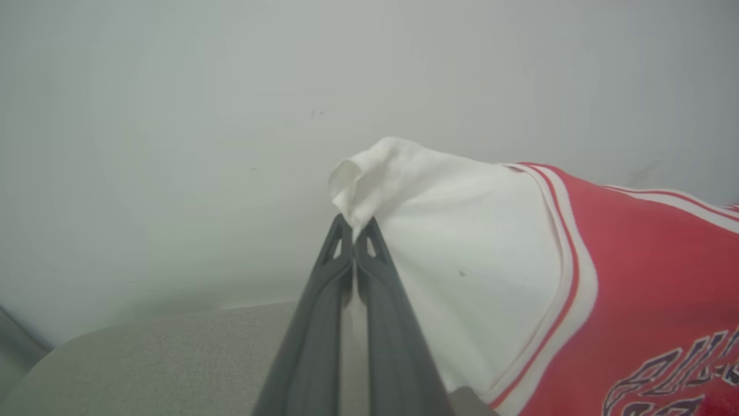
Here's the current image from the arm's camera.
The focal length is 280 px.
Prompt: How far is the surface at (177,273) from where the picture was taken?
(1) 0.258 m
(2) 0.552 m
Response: 2

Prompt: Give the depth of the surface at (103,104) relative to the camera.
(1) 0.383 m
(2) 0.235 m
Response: 1

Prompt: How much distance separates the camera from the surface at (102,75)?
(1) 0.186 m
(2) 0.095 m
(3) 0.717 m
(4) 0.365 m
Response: 4

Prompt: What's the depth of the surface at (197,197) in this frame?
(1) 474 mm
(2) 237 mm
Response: 1

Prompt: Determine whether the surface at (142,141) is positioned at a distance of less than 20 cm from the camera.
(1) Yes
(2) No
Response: 2

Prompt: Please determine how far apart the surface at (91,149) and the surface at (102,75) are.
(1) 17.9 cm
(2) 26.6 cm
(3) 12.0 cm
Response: 3

